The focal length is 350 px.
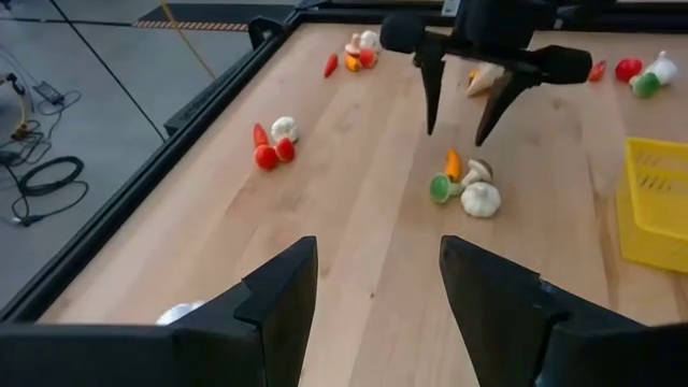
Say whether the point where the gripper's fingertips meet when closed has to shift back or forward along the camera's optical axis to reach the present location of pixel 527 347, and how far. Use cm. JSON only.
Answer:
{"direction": "back", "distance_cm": 4.5}

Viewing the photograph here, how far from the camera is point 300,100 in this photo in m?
0.532

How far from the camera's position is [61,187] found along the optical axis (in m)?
1.881

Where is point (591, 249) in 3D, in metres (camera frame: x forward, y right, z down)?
(0.315, 0.224, 0.048)

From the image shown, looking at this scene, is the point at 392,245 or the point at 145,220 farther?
the point at 145,220

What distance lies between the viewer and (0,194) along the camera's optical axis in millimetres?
1900

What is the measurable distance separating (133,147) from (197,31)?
5.297 ft

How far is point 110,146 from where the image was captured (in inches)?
82.39

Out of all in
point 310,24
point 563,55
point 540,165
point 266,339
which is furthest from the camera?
point 310,24

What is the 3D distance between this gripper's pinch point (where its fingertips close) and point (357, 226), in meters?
0.252

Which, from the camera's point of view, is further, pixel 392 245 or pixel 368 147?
pixel 368 147

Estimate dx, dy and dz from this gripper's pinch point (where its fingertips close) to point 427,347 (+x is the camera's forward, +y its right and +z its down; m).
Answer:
(0.165, 0.054, 0.100)

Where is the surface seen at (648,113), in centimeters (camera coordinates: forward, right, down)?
(42.7, 37.5, -10.4)

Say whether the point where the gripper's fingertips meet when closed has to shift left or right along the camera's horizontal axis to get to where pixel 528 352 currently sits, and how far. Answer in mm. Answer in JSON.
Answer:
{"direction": "right", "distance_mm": 24}

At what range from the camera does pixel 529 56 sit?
1.030 ft

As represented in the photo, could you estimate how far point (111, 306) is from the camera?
0.331 meters

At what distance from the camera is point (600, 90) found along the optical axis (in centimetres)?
46.7

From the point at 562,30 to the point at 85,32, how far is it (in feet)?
14.127

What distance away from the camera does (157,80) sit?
2599mm

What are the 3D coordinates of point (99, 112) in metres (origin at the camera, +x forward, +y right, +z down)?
(2.381, -1.709, -0.585)

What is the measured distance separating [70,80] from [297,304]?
11.772 ft

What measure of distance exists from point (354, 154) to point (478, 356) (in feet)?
1.201

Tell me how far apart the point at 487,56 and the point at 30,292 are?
488 mm

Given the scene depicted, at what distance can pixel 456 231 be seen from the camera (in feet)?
1.129

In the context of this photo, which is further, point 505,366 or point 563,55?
point 563,55

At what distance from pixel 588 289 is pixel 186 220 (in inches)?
15.83

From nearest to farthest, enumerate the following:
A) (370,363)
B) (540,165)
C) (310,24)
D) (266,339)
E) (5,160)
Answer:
1. (266,339)
2. (370,363)
3. (540,165)
4. (310,24)
5. (5,160)
